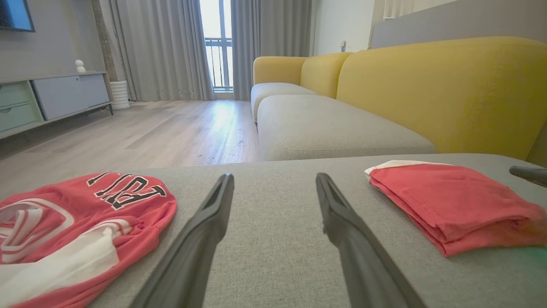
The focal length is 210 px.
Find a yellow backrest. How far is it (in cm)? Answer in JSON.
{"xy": [427, 85], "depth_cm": 78.1}
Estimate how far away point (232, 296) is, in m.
0.181
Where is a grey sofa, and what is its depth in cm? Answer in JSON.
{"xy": [324, 128], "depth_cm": 72.9}
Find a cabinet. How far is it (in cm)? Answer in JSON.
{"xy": [71, 91], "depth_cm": 186.4}
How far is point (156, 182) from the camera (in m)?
0.303
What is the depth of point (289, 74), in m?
2.709
